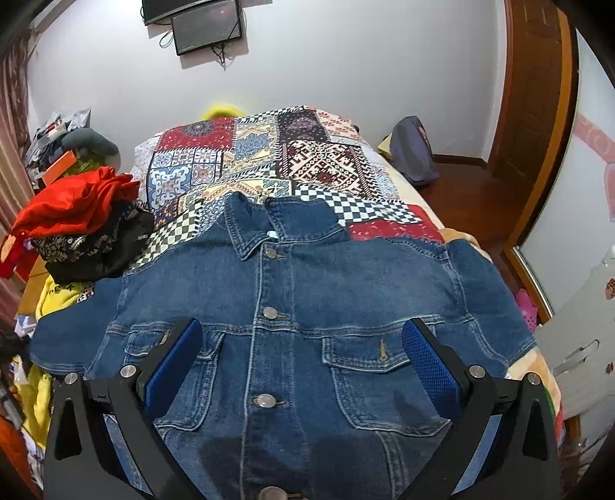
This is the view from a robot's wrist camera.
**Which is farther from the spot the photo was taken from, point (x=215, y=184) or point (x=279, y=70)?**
point (x=279, y=70)

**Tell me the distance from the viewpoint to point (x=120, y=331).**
Close to 23.1 cm.

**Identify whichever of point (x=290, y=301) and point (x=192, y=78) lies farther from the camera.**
Point (x=192, y=78) is farther.

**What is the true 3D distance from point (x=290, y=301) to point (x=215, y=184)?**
Close to 31.5 cm.

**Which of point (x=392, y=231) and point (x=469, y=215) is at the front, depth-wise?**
Point (x=392, y=231) is in front.

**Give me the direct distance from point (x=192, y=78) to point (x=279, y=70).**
53.1 cm

